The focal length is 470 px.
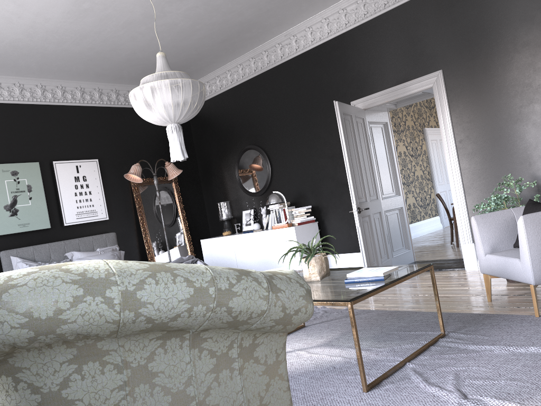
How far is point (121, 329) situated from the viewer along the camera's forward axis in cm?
128

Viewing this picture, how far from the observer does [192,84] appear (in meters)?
4.63

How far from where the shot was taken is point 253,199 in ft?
28.0

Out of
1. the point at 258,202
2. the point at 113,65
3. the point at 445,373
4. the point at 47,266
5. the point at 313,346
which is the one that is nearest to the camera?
the point at 47,266

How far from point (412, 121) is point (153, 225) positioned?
21.8ft

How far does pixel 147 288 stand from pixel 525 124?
524 centimetres

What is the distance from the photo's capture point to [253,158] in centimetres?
836

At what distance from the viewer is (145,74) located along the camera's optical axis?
8177 mm

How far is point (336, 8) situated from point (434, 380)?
18.1 ft

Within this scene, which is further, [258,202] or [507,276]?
[258,202]

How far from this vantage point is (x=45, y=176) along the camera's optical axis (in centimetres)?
744

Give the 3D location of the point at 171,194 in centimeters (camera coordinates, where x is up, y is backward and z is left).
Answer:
(34, -898, 190)

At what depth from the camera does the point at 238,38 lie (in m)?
7.30

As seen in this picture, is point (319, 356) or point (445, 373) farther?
point (319, 356)

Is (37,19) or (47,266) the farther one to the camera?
(37,19)

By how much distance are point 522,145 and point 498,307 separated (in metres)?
2.19

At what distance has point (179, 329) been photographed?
1456 mm

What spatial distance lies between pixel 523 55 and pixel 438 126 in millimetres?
7286

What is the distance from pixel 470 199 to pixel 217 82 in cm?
506

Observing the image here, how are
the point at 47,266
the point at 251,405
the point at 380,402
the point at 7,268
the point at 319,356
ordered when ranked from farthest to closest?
the point at 7,268 → the point at 319,356 → the point at 380,402 → the point at 251,405 → the point at 47,266

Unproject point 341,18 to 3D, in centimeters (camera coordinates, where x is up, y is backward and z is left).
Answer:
(276, -668, -101)

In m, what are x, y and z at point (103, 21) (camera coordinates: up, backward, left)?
(2.41, -5.93, 2.12)

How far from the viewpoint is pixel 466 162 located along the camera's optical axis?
19.0 feet
